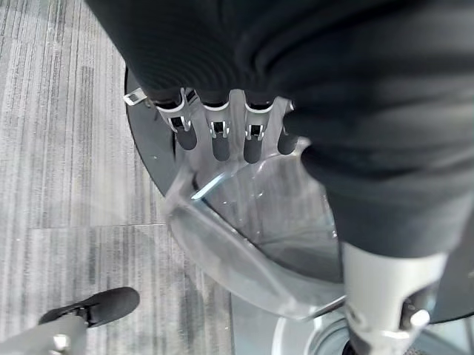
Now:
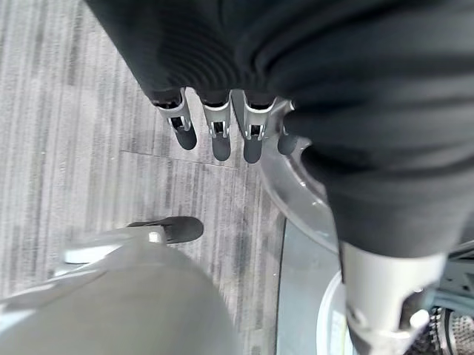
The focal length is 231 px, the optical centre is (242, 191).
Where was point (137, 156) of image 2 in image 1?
[50, 231]
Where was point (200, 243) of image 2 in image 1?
[137, 316]
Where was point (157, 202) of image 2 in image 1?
[78, 279]
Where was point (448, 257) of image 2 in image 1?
hidden
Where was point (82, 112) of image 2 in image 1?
out of view
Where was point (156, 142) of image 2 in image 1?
[73, 212]
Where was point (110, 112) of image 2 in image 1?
[14, 188]
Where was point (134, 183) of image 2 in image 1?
[48, 262]
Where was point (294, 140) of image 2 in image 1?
on the gripper
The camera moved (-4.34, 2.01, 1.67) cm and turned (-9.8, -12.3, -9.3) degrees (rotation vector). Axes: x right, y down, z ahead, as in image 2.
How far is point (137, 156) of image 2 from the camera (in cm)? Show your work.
Same point in image 1: (50, 231)
Lens distortion: small
With the camera's turn undone = (50, 231) rotated by (9.8, 12.3, 9.3) degrees = (122, 165)
Disparity in x = 122 - 137 = -15 px
Pixels from centre = 122 - 242 = -120 px
Depth = (focal length * move right - pixels from centre * move ahead) / disparity = (231 * (-4.34) - (-120) * 1.67) / (-15) = (-1002.54 - (-200.4)) / (-15) = -802.14 / (-15) = 53.5 cm
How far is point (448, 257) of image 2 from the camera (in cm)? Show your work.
Same point in image 1: hidden, so can't triangulate
Depth by eye ~ 27.6 cm
